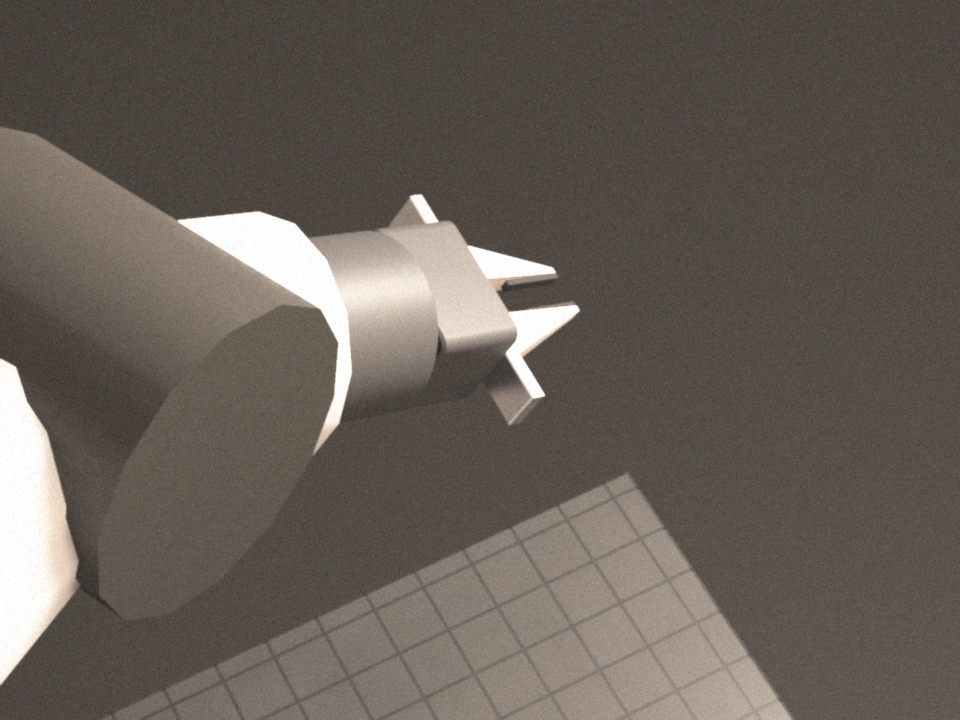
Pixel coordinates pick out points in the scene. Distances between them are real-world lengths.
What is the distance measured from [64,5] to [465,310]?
5.354ft

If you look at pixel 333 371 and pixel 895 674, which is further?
pixel 895 674

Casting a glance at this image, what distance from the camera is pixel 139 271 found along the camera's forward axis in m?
0.588

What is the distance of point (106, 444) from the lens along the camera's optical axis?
0.566m

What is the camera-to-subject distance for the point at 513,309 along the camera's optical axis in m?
2.002

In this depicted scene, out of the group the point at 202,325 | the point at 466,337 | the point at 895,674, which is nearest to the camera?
the point at 202,325

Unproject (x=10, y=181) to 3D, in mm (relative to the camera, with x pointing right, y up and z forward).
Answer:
(-132, 50, 609)

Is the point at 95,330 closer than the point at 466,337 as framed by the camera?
Yes

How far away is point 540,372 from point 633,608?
949 millimetres

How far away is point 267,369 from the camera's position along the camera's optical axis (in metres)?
0.603

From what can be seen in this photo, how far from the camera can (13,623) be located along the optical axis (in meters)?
0.565

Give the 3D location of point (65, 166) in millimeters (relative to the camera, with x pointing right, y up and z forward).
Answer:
(-120, 56, 627)

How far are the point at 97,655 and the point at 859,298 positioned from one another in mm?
758

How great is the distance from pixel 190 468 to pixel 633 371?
1.382 m

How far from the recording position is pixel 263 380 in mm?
605

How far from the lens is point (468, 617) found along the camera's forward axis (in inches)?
40.04

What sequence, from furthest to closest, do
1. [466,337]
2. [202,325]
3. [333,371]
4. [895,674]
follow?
1. [895,674]
2. [466,337]
3. [333,371]
4. [202,325]

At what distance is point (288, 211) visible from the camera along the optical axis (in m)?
2.075

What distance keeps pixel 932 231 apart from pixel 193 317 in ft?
5.098

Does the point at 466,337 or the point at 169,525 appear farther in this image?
the point at 466,337

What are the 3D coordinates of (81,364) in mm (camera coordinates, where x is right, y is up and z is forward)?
(-105, -1, 573)

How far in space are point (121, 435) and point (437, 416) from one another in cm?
137.2

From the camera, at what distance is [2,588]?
1.832ft
